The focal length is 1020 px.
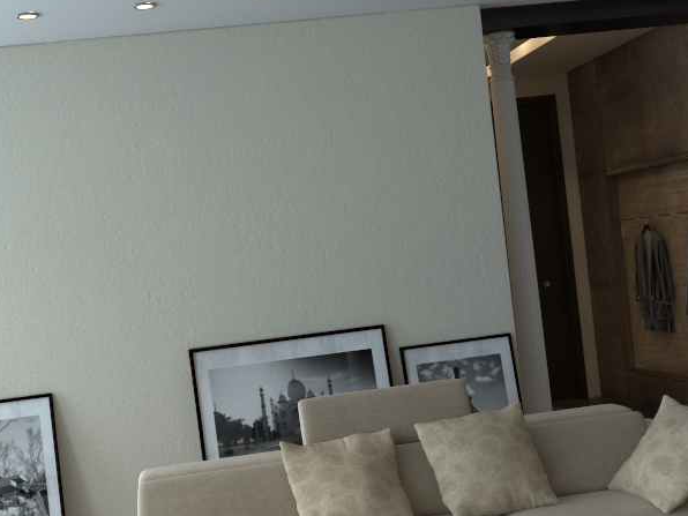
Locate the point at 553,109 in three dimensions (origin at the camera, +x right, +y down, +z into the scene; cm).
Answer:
(190, -135, 951)

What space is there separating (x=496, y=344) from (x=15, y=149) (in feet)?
10.1

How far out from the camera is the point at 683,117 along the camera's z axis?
25.0 ft

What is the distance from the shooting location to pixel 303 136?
613cm

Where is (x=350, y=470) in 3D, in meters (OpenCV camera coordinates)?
(0.03, 0.91, 4.36)

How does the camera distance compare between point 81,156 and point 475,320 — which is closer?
point 81,156

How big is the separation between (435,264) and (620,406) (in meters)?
1.65

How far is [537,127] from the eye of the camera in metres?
9.58

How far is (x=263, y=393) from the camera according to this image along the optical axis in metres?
5.99

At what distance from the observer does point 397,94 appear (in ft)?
20.5

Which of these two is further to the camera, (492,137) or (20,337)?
(492,137)

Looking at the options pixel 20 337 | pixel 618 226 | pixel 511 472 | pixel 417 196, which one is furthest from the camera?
pixel 618 226

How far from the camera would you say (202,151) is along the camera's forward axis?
602 cm

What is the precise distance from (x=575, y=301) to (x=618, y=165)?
1.41 m

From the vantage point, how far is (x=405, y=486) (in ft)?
14.8

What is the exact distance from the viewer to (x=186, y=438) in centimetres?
597

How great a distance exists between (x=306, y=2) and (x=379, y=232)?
4.61ft

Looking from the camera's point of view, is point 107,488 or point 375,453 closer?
point 375,453

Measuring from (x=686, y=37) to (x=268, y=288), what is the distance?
364cm

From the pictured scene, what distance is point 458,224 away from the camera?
629cm

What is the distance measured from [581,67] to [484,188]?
3397mm

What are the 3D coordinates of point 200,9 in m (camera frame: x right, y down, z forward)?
(-0.78, -1.35, 5.61)

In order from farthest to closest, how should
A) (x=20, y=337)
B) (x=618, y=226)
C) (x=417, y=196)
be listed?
(x=618, y=226) → (x=417, y=196) → (x=20, y=337)
